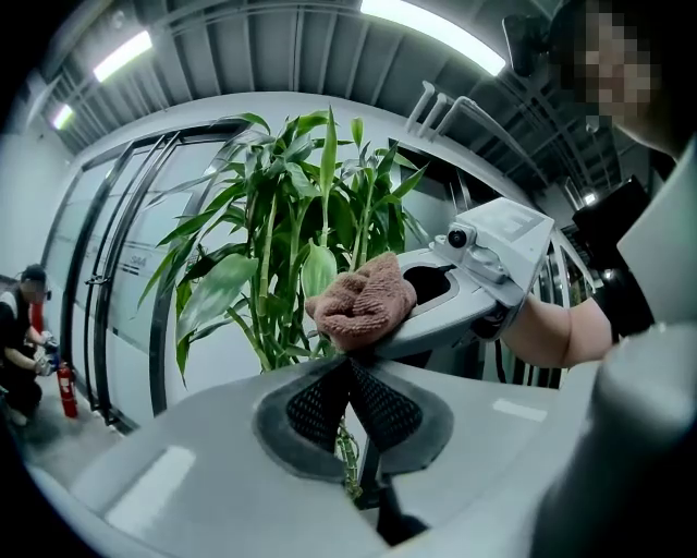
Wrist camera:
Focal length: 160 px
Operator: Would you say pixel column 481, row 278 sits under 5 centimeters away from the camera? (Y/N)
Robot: N.
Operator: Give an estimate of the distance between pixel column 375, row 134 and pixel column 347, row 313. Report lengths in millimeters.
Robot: 1603 millimeters.
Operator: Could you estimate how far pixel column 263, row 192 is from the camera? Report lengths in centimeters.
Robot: 22.7 centimeters.
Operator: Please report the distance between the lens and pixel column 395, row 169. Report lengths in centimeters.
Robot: 101.5 centimeters.
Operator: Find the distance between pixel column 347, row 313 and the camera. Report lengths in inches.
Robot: 2.9 inches.
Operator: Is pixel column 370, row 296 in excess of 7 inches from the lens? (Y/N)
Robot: N.
